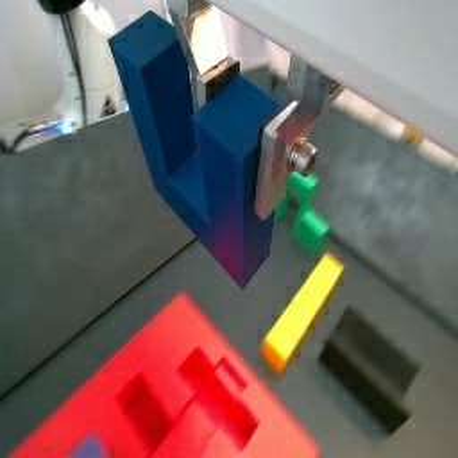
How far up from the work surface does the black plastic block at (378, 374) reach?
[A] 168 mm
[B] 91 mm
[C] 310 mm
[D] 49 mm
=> [D]
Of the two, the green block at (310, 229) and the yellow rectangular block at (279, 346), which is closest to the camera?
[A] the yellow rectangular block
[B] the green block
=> [A]
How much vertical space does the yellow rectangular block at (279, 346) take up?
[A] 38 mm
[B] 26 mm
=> [A]
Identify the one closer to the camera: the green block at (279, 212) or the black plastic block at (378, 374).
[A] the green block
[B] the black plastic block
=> [B]
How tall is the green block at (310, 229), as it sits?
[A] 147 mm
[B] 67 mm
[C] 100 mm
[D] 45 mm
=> [D]
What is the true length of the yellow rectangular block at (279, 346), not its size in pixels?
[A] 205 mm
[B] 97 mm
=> [A]
